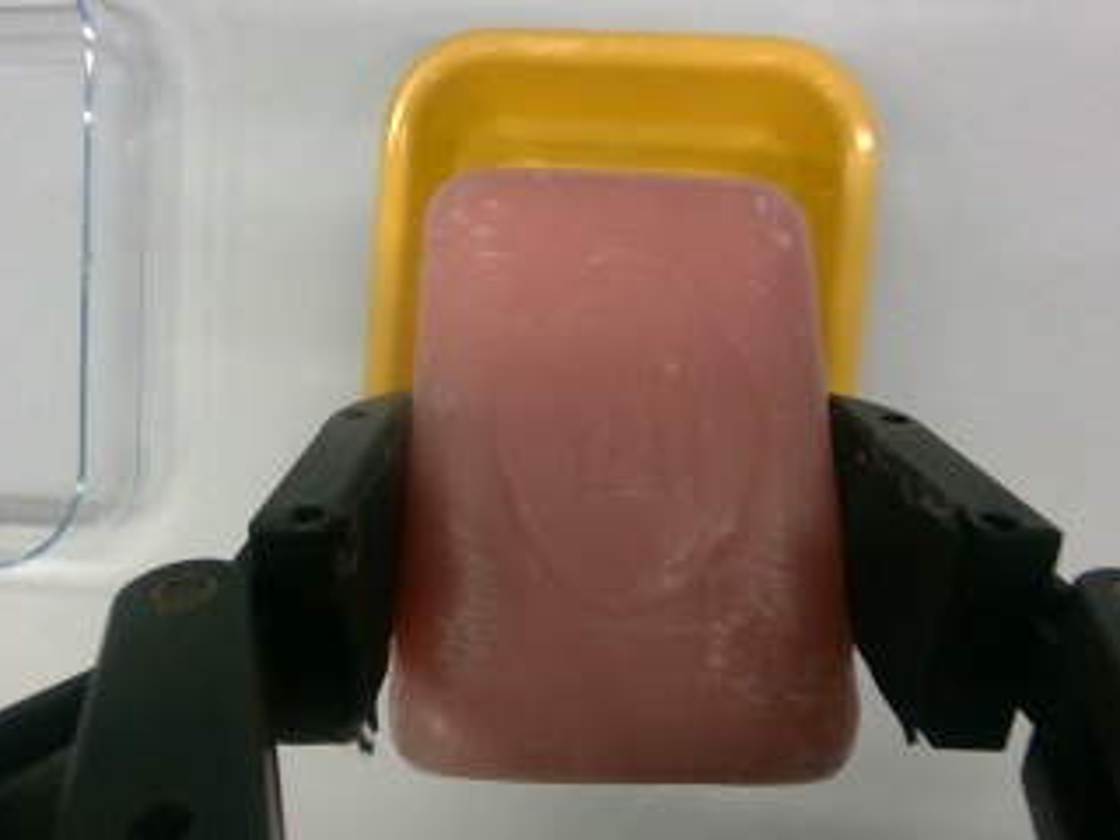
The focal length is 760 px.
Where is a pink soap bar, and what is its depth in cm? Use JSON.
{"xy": [624, 652], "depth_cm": 7.9}
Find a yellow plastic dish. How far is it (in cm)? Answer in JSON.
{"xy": [593, 99], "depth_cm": 15.1}
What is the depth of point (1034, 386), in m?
0.17
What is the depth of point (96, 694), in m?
0.05
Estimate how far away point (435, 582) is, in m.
0.08
